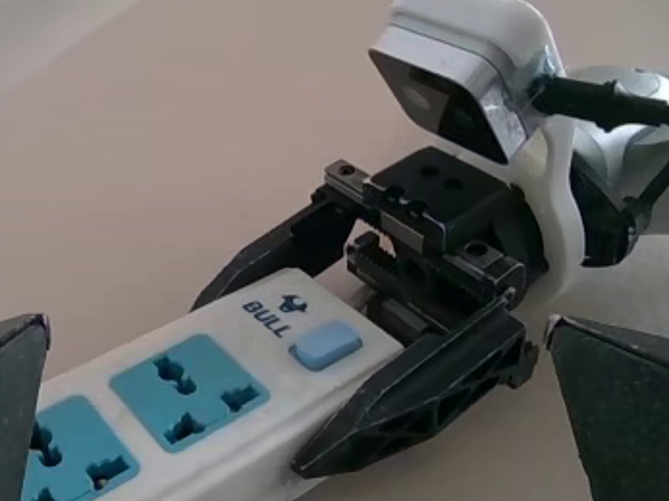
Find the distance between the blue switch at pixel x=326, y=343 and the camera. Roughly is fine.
242 mm
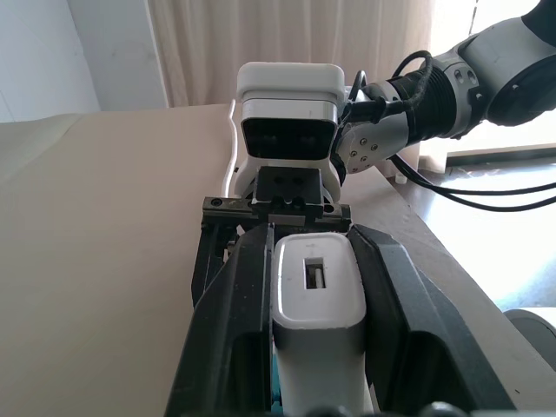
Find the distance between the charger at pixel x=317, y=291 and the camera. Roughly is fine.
79 mm
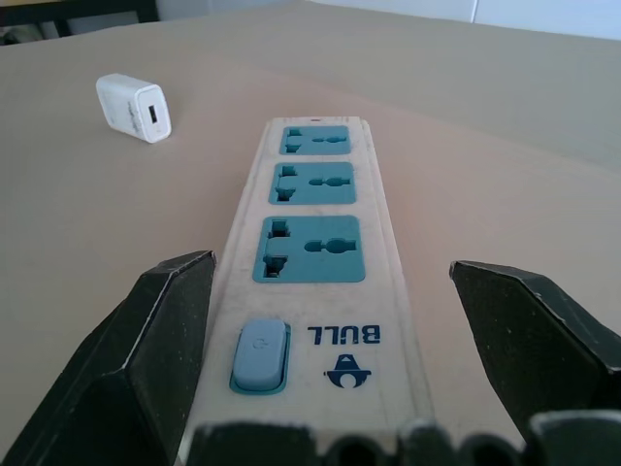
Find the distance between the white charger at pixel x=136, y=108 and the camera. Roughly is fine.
267 mm
